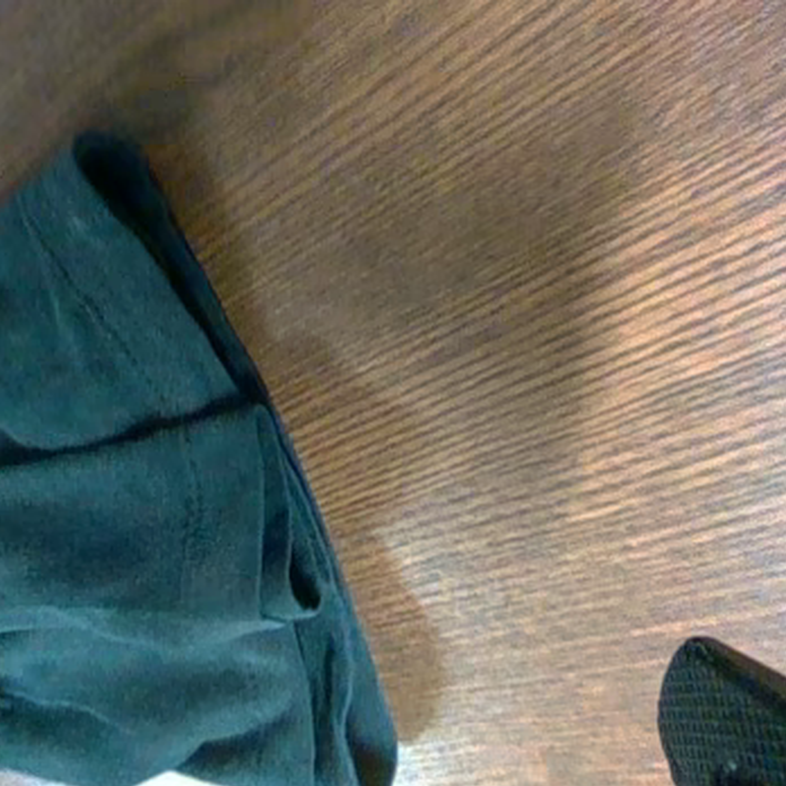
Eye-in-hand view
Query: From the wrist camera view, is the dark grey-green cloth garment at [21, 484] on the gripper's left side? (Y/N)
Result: Y
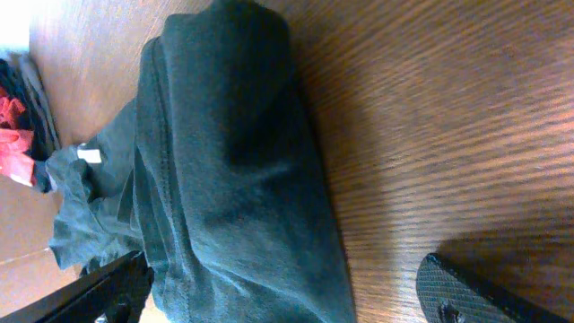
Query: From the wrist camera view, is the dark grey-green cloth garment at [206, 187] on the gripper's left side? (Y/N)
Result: Y
